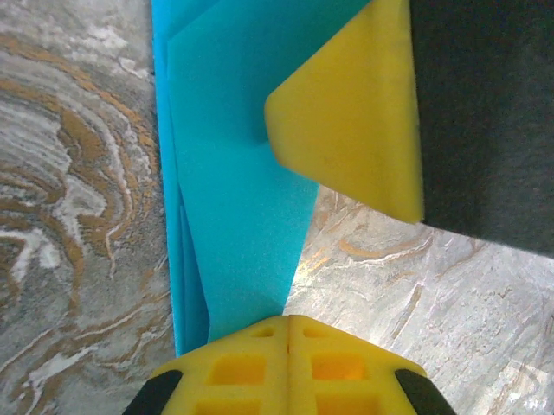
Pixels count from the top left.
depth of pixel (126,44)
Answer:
About 6.7cm.
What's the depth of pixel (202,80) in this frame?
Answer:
About 7.5cm.
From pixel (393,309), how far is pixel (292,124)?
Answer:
About 8.9cm.
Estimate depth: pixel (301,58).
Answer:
About 9.0cm.
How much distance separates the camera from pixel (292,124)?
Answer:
About 7.0cm.
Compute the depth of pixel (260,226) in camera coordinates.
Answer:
About 8.6cm.
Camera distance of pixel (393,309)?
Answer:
About 12.7cm.
